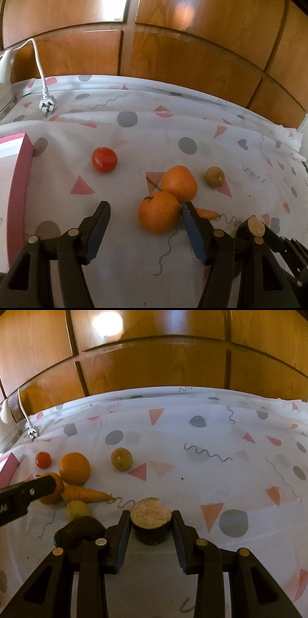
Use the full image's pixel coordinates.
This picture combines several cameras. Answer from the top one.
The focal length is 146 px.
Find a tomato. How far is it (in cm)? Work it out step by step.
Pixel: (105, 159)
Endpoints: (90, 160), (117, 160)
Size in the image = 117 - 90 = 27 px
Physical size ≈ 2.9 cm
Depth = focal length · physical size / size in the image = 146 · 2.9 / 27 = 15.7 cm
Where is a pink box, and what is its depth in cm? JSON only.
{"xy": [21, 180], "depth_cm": 11.2}
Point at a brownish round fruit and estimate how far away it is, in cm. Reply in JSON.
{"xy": [215, 177], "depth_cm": 16.7}
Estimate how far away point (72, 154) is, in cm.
16.1
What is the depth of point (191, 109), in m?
0.28
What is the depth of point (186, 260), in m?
0.11
